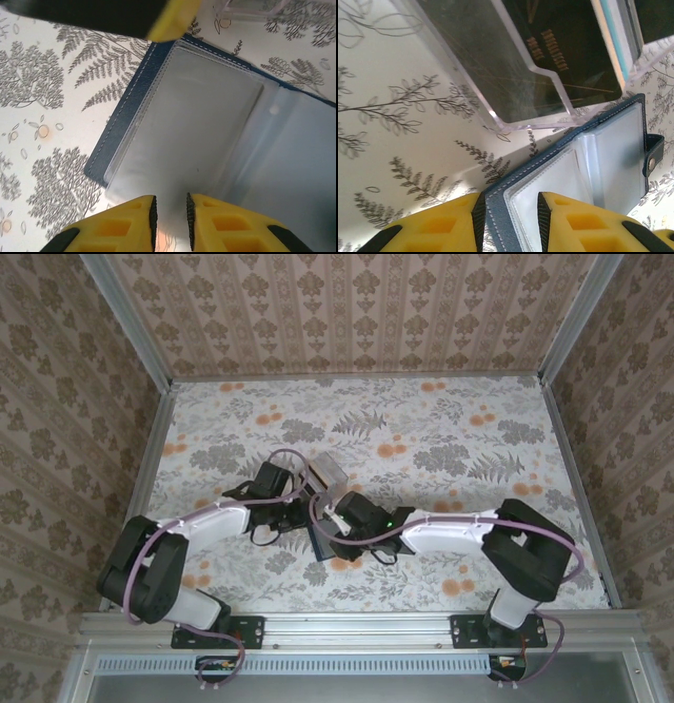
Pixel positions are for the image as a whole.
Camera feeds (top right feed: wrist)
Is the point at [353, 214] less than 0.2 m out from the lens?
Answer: yes
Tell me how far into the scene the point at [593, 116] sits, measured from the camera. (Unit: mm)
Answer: 148
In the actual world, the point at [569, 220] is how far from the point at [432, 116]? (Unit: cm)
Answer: 7.1
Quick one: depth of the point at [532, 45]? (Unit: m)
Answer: 0.067
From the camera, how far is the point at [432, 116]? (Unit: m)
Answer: 0.094
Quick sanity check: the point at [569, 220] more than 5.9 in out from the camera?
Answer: no
